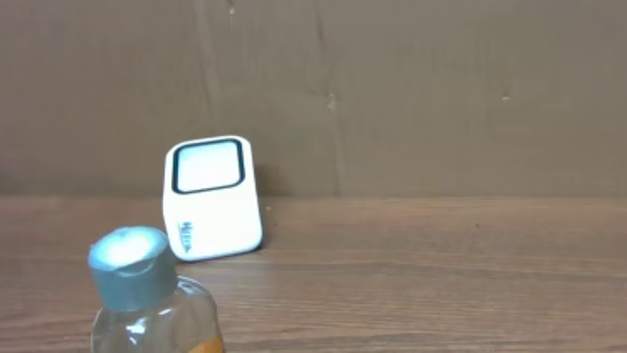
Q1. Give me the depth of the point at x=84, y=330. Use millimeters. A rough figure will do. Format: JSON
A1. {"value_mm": 466}

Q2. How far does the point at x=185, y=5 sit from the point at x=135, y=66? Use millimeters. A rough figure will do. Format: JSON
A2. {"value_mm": 104}

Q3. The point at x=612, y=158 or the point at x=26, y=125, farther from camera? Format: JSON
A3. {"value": "point at x=26, y=125"}

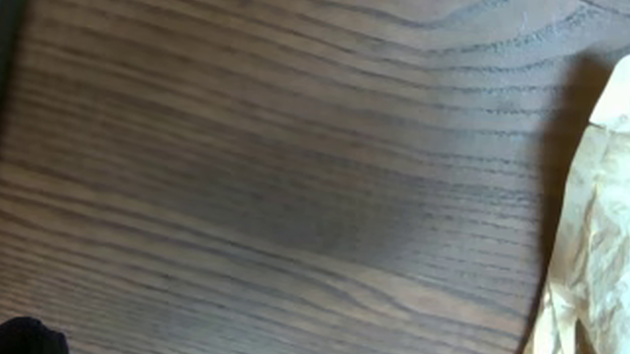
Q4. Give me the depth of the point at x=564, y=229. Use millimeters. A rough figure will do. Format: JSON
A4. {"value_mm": 222}

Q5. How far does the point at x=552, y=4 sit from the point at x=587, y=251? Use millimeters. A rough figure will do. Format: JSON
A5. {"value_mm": 92}

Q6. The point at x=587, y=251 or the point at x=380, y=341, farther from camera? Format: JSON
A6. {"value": "point at x=380, y=341"}

